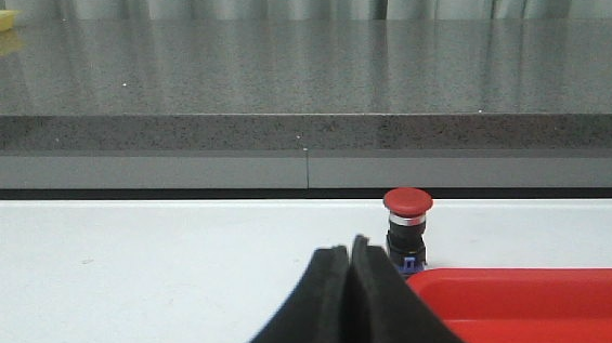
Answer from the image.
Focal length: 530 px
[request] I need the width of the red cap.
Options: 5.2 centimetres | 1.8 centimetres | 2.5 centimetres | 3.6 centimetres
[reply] 3.6 centimetres
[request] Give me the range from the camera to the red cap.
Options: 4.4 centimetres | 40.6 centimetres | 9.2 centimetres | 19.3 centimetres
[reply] 40.6 centimetres
